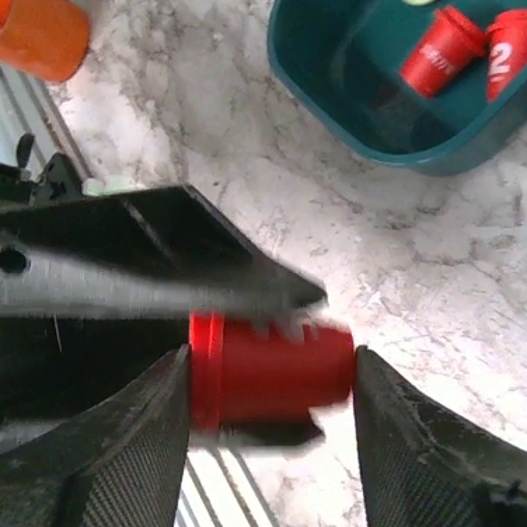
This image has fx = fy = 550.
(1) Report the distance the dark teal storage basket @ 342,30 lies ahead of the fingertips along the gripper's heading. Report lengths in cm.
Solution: 28.7 cm
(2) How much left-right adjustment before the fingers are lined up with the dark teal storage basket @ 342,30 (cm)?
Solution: right 4.5 cm
